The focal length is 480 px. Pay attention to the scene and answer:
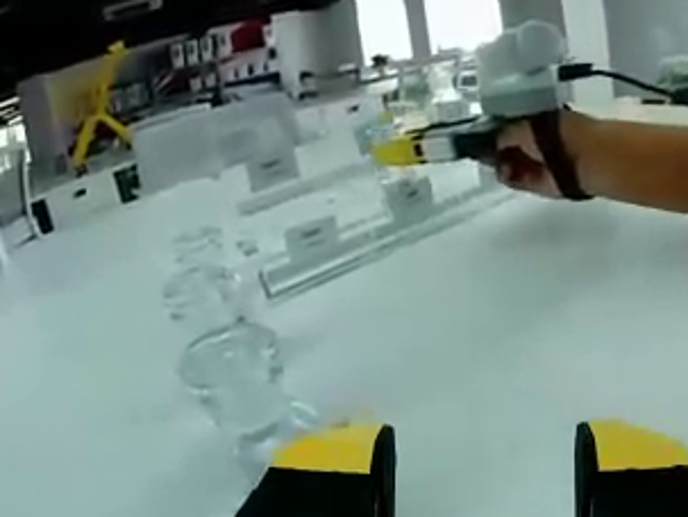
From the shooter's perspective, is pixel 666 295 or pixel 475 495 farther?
pixel 666 295

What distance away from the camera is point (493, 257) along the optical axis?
0.384 m

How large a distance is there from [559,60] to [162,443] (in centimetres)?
40.3

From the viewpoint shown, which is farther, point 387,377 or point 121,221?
point 121,221

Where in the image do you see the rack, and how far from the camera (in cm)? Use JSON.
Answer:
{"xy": [337, 234], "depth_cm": 43.6}

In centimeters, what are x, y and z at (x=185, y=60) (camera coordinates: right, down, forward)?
(-210.7, -231.1, 537.4)

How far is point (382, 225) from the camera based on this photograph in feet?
1.490

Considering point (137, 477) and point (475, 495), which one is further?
point (137, 477)

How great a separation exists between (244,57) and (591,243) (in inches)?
236.73

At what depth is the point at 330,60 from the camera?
223.17 inches

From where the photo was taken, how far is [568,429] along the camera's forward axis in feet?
0.650

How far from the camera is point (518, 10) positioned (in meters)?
4.091

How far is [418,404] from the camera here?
0.251 meters

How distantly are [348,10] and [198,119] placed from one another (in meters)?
5.100

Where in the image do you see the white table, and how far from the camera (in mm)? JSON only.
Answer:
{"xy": [605, 345], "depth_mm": 241}

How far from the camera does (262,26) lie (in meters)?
5.589

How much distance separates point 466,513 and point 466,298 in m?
0.186

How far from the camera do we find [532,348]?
264 mm

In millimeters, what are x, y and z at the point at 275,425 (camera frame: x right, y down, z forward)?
(-29, 64, 176)
